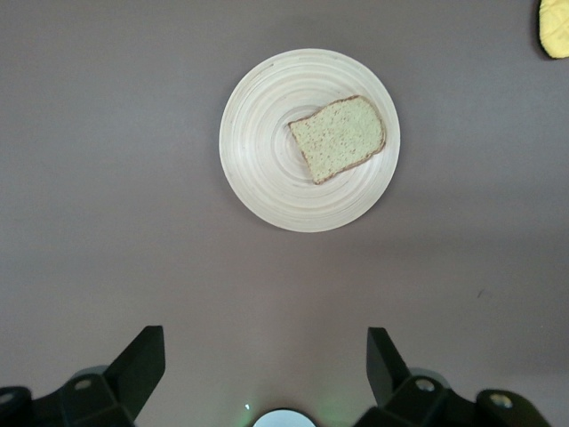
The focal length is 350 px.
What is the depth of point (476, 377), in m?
0.686
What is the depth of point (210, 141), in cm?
62.3
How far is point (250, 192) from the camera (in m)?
0.609
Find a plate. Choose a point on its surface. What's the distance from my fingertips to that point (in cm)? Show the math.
Where the fingertips would meet: pixel (265, 347), depth ≈ 16.4 cm
Plate: pixel (293, 84), depth ≈ 57.5 cm
Ahead = object depth − fingertip depth = 57.5 − 16.4 = 41.1 cm
Right of the fingertips ≈ 2.1 cm
Down from the fingertips ≈ -28.5 cm
Straight-line distance = √(ahead² + right² + down²) = √(41.1² + 2.1² + (-28.5)²) = 50.1 cm
